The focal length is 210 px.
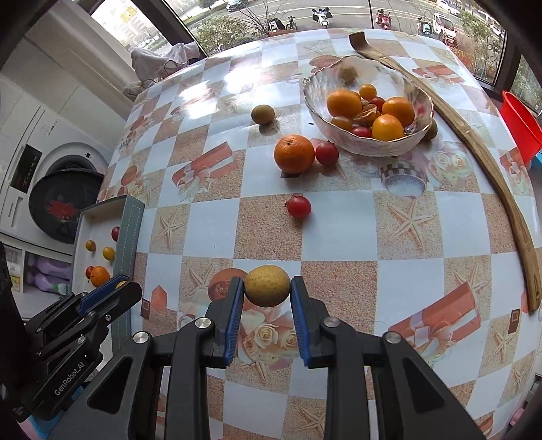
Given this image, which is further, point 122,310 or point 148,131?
point 148,131

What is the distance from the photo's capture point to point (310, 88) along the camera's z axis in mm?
170

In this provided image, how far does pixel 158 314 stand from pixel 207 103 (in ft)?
1.068

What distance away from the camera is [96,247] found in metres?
0.301

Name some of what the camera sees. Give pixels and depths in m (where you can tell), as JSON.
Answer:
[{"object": "green-brown fruit", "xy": [263, 114], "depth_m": 0.214}, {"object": "washing machine", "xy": [51, 190]}, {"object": "red basin", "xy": [520, 122]}, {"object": "yellow-green round fruit", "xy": [267, 285], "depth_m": 0.110}, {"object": "glass bowl", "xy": [366, 147]}]

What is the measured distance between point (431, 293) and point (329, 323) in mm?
124

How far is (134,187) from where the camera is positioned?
0.298 meters

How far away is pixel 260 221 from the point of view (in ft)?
0.654

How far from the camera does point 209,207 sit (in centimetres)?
22.6

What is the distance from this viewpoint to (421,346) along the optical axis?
0.118m

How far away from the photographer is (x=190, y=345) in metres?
0.064

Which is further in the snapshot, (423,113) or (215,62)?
(215,62)

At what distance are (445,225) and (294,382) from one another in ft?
0.640

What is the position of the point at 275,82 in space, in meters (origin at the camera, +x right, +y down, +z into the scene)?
(0.014, -0.221, 0.250)

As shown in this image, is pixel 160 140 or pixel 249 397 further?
pixel 160 140

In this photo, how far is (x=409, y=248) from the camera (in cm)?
14.6

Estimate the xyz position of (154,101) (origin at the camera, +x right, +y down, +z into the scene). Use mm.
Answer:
(-272, -318, 380)
